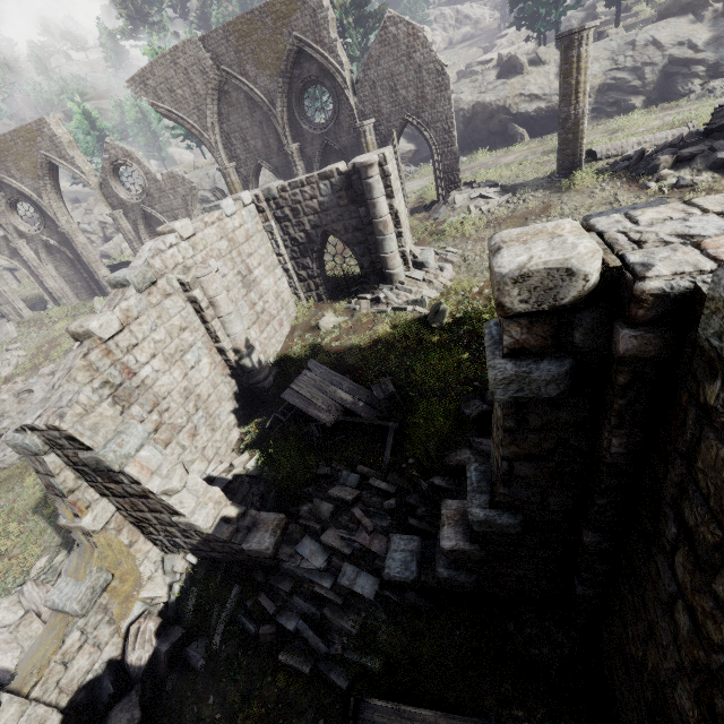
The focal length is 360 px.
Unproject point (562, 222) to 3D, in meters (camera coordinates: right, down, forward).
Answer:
(1.63, -1.14, 2.94)

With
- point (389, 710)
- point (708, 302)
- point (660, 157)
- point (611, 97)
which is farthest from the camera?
point (611, 97)

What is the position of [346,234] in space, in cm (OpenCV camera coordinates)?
(-56, -464, 1320)

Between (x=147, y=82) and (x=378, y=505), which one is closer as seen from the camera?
(x=378, y=505)

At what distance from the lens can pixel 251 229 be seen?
41.9ft

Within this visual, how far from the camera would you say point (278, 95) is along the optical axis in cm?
1673

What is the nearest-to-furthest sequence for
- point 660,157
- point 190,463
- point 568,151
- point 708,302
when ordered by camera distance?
point 708,302 → point 190,463 → point 660,157 → point 568,151

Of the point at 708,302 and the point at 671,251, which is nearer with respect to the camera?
the point at 708,302

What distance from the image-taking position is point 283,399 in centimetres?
1160

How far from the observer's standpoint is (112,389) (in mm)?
7684

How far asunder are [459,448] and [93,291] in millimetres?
28266

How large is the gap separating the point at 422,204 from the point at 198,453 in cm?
1647

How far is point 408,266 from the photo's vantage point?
1316 centimetres

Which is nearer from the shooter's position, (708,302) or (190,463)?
(708,302)

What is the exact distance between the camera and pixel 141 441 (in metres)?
6.74

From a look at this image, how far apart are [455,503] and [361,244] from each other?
10080 millimetres

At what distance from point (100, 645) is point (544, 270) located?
1002 centimetres

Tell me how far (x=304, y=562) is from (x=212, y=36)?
21422 mm

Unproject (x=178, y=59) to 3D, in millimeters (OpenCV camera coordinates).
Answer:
(-8577, -14120, 16891)

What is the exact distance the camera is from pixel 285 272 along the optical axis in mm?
14422

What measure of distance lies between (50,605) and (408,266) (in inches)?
500

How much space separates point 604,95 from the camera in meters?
23.0

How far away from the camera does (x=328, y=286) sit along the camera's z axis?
591 inches
